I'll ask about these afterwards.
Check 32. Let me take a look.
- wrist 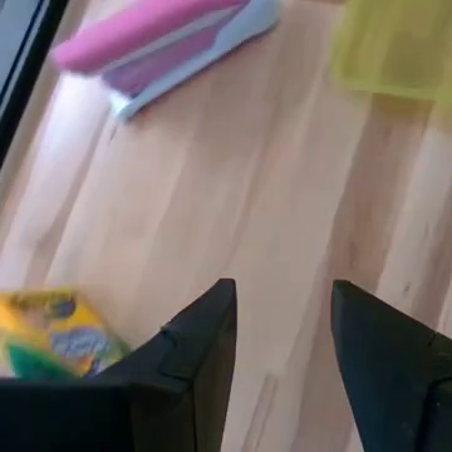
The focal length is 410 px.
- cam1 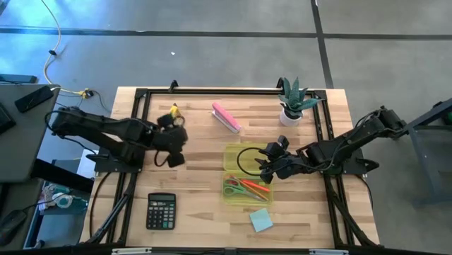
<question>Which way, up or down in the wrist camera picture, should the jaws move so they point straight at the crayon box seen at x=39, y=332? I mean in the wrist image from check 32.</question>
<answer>down</answer>
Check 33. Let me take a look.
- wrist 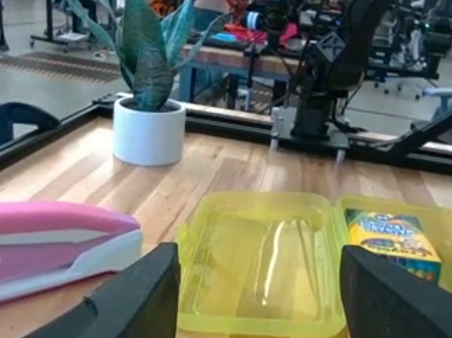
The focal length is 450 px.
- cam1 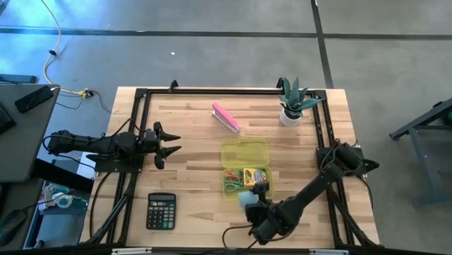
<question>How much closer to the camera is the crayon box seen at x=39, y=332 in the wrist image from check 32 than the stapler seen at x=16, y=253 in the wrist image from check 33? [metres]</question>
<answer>0.044 m</answer>
